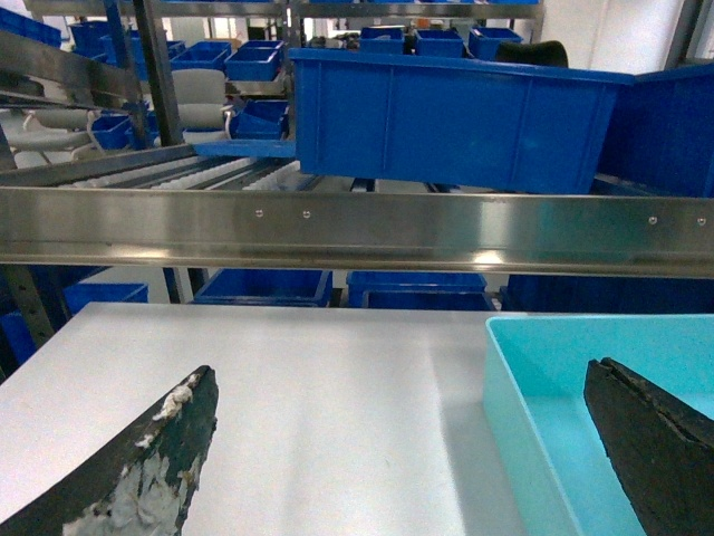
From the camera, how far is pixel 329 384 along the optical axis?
0.501 meters

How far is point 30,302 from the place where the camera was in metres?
0.735

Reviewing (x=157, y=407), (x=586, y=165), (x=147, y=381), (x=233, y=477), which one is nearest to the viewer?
(x=157, y=407)

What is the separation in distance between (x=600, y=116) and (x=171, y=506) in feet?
2.304

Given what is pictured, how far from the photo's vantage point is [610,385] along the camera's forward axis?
96 mm

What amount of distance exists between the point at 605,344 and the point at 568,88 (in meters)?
0.362

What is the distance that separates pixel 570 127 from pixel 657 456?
2.102 feet

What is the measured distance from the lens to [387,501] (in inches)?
14.82

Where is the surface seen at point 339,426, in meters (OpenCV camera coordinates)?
(-0.026, 0.148, 0.449)

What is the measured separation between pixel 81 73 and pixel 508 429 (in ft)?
4.142

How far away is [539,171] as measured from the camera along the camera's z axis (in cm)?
65.4

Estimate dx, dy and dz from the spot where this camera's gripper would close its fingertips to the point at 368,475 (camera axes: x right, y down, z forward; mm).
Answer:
(-6, 153, 299)

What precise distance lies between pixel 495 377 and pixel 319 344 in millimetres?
237

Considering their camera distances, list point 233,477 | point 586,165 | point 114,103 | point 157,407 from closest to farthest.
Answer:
point 157,407 → point 233,477 → point 586,165 → point 114,103

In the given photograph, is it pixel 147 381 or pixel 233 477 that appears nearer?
pixel 233 477

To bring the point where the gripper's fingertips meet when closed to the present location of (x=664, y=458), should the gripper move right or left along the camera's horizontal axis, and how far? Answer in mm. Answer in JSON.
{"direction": "right", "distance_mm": 45}

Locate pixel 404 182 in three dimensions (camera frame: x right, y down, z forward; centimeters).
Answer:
(5.9, -14.7, 68.7)

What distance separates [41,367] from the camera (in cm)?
51.9

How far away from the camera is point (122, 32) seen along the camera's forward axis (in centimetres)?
115.8

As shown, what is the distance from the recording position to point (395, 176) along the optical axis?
26.60 inches

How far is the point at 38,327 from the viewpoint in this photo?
754 mm

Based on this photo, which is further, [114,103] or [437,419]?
[114,103]

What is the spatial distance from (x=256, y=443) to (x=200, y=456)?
367 mm

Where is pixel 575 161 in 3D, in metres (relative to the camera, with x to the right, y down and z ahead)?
(0.303, -0.170, 0.645)

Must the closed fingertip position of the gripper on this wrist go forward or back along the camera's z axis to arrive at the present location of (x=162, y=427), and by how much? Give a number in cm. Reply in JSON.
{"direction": "back", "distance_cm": 2.4}

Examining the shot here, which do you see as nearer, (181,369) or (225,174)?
(181,369)

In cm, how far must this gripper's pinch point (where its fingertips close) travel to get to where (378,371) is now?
43.0
